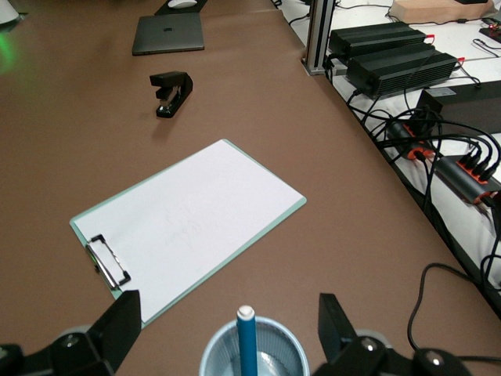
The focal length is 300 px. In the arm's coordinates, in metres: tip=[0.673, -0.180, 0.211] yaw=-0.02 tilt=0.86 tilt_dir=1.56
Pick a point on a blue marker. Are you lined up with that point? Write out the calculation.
Blue marker: at (246, 342)
Going straight down, the gripper lands at: (241, 361)
Offset right in the picture: about 0.005 m
Offset up in the picture: about 0.011 m
Picture right, in the arm's axes = (cos(yaw), sin(yaw)) = (cos(-0.02), sin(-0.02)) = (1.000, -0.020)
Picture up, in the arm's axes = (-sin(yaw), cos(yaw)) = (0.020, 1.000)
Move = offset right * picture right + offset up * picture up = 0.005 * (1.000, -0.020) + 0.011 * (0.020, 1.000) = (0.005, 0.011) m
Target = tip + move = (0.673, -0.180) + (0.005, 0.011) = (0.678, -0.169) m
Distance to move = sqrt(0.005^2 + 0.011^2) = 0.012 m
Lined up (within 0.02 m)? 0.012 < 0.02, so yes
